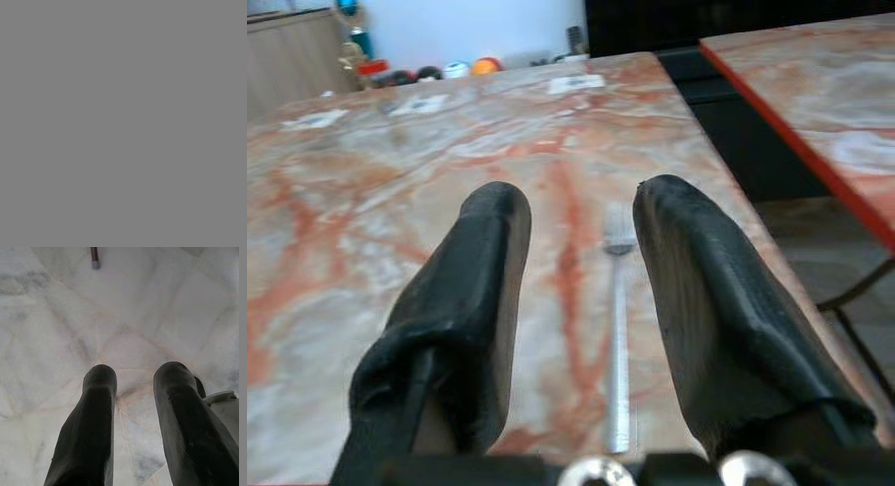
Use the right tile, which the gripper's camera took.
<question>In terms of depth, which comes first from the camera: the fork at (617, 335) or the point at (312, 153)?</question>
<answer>the fork at (617, 335)</answer>
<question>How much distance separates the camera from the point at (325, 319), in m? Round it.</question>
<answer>approx. 0.29 m</answer>
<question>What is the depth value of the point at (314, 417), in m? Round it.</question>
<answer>approx. 0.23 m</answer>
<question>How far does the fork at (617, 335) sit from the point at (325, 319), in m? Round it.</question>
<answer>approx. 0.21 m</answer>
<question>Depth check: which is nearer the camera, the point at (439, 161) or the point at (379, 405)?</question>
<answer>the point at (379, 405)</answer>
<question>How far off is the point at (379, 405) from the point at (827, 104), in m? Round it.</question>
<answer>approx. 0.55 m</answer>
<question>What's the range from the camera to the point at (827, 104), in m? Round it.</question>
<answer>approx. 0.47 m</answer>
